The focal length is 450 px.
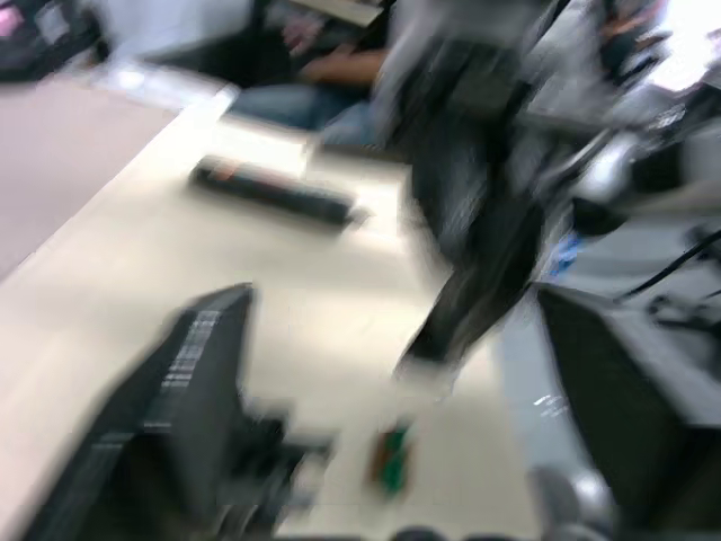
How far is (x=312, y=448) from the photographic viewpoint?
205 millimetres

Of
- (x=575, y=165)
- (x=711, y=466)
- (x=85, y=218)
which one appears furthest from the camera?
(x=85, y=218)

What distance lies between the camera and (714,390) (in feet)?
0.20

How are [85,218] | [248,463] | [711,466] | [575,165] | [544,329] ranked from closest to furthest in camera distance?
1. [711,466]
2. [544,329]
3. [575,165]
4. [248,463]
5. [85,218]

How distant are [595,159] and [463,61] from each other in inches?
1.91

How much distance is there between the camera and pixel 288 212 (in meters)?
0.46

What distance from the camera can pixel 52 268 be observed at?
0.32m

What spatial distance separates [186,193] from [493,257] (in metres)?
0.40

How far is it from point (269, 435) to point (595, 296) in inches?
6.40

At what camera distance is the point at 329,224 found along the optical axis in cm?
46.2

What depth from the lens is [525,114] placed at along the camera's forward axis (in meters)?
0.13

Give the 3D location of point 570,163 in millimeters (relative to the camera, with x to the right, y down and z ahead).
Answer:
(59, -29, 124)

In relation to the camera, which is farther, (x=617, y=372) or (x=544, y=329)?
(x=544, y=329)

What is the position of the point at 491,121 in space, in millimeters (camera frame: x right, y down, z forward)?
(39, -44, 131)

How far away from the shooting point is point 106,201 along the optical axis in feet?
1.31

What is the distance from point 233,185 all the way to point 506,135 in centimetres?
36.5

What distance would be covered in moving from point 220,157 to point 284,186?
0.11 meters

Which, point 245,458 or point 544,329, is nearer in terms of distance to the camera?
point 544,329

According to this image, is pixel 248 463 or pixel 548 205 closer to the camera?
pixel 548 205

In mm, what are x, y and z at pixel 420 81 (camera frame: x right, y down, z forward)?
(18, -57, 135)

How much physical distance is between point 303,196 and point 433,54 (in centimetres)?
32.9

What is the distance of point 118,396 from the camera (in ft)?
0.20

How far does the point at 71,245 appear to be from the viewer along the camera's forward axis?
1.136 feet
